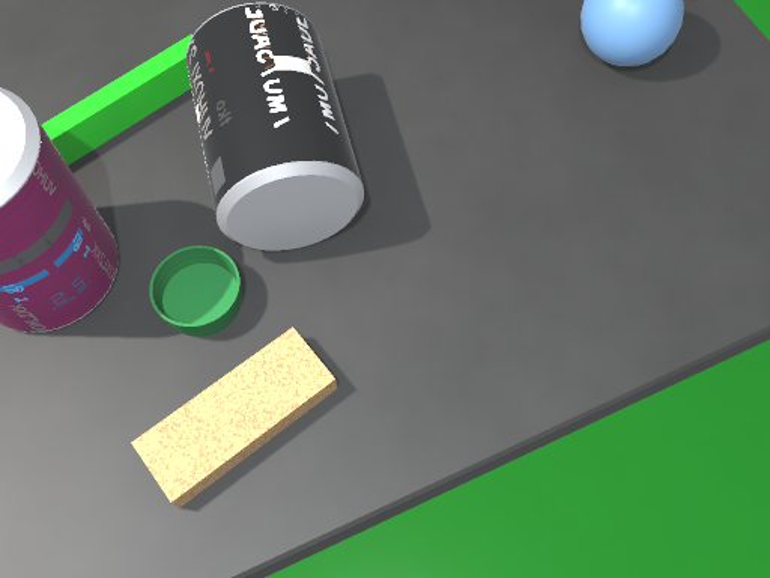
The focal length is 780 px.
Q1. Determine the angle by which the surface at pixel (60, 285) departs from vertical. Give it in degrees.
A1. 0

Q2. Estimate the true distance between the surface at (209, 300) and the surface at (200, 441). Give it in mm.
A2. 77

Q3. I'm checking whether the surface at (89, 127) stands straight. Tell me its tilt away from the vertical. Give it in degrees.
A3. 1

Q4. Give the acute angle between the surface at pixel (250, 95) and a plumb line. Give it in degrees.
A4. 79

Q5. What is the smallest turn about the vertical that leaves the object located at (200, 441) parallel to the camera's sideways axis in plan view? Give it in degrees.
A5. 39

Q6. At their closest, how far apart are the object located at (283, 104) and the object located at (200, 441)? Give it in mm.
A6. 48

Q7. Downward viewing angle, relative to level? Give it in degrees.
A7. 64

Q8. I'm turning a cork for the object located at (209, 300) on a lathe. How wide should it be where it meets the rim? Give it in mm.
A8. 42

